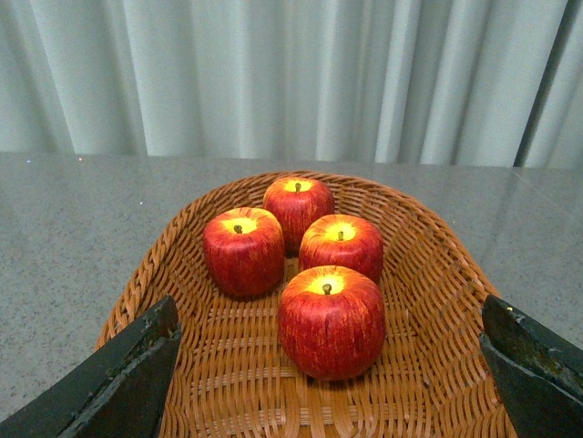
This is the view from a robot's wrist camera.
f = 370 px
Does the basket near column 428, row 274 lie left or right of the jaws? Easy: right.
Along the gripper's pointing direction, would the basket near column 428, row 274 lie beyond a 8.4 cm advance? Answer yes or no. Yes
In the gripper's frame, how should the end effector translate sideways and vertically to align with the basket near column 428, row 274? You'd move 10.3 cm right and 11.2 cm down.
